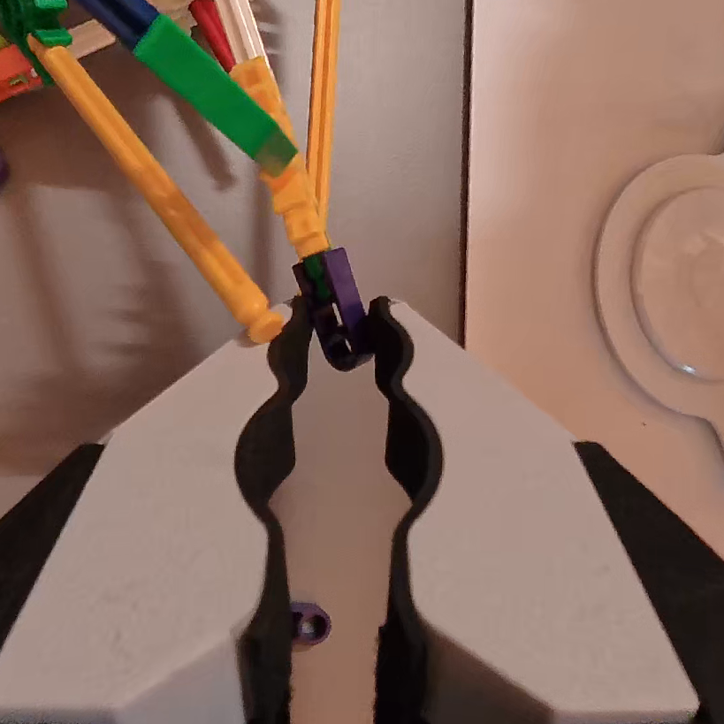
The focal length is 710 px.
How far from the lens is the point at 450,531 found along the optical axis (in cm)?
8.1

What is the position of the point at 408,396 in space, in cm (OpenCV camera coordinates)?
(0.7, 0.5, 10.4)

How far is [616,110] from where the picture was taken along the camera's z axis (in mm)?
233

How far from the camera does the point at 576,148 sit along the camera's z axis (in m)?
0.227

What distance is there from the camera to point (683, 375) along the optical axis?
0.230 meters

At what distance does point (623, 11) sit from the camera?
236 mm

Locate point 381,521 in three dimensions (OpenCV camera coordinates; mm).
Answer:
(5, 45, 201)

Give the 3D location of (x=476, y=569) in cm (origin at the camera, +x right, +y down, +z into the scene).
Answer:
(1.2, 2.3, 7.7)

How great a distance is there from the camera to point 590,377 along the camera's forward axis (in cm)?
22.3

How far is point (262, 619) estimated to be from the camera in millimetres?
71

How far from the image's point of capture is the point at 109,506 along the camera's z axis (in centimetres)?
8.3

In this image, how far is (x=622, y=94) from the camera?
23.4 centimetres
